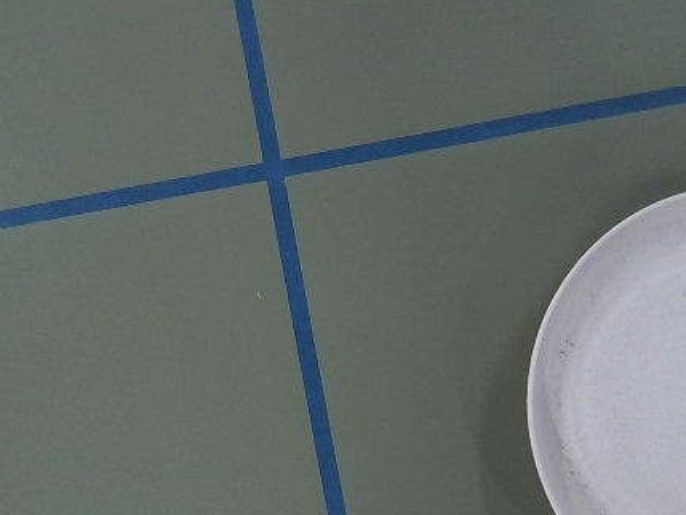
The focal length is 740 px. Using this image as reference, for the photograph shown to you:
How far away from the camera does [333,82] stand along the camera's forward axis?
0.426m

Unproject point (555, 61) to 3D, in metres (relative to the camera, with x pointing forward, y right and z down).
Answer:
(0.429, 0.121, -0.111)

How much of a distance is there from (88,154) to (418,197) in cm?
18.7

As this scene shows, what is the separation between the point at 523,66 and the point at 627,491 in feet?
0.798

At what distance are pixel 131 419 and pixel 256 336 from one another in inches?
3.26

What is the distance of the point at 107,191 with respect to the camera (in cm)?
42.0

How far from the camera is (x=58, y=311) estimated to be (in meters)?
0.413

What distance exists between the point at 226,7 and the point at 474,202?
0.587ft

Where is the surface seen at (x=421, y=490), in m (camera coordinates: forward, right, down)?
(0.407, 0.043, 0.129)

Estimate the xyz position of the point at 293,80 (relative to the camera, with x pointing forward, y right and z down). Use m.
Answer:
(0.426, -0.028, -0.100)

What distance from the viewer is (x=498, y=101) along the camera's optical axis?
1.399ft

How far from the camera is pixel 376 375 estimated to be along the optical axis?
0.412m

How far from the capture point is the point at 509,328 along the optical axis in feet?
1.368

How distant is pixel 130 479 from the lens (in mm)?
405

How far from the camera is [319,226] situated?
0.419 meters

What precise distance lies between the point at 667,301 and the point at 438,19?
20.3 cm

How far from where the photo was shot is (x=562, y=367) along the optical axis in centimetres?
40.4

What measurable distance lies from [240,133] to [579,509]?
0.277m
